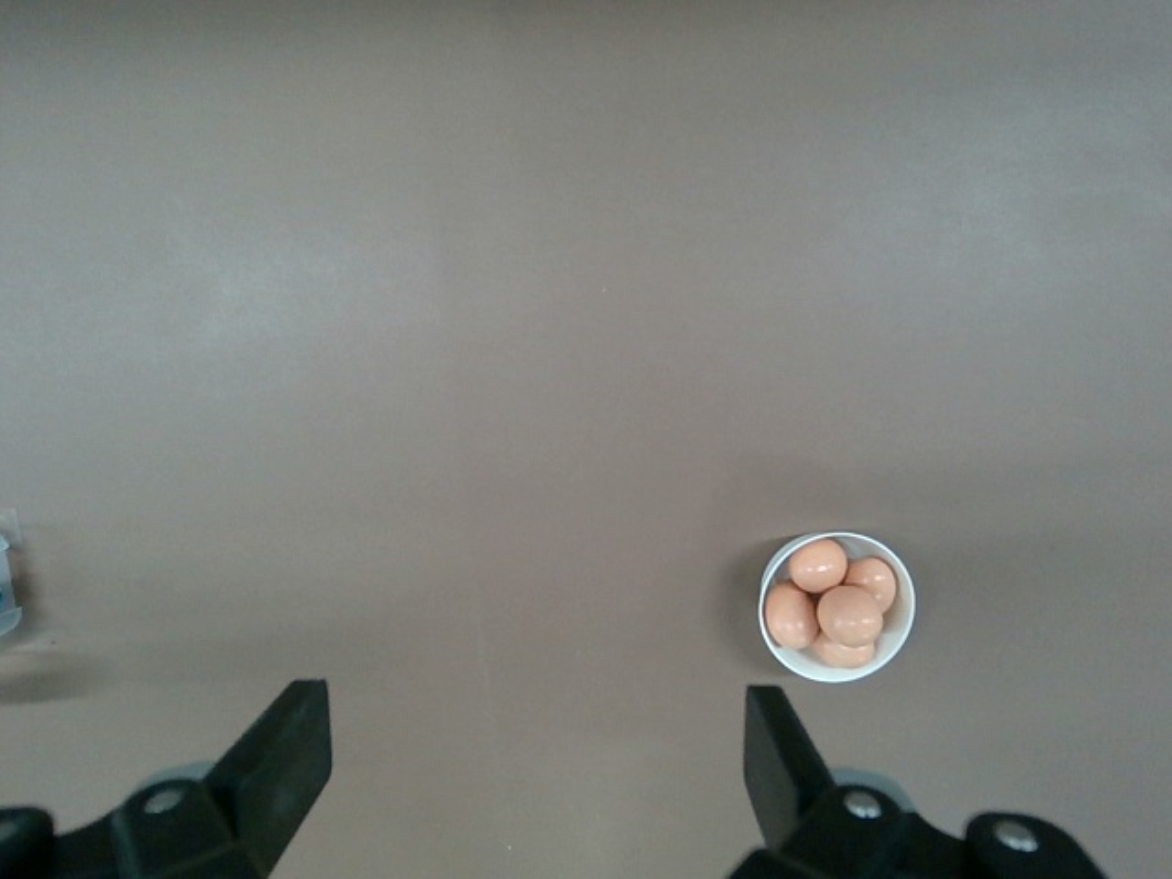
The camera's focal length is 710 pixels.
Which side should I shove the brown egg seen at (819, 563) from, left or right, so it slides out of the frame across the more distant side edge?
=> right
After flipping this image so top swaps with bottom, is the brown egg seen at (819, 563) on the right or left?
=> right
